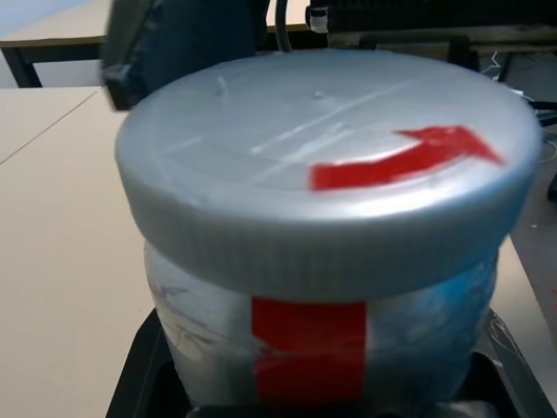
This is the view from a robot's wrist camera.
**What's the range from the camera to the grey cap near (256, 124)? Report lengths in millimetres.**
~65 mm

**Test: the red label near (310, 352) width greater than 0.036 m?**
no

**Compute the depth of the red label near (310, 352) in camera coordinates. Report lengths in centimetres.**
~6.2 cm

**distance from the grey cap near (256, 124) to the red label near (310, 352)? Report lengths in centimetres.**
~3.6 cm

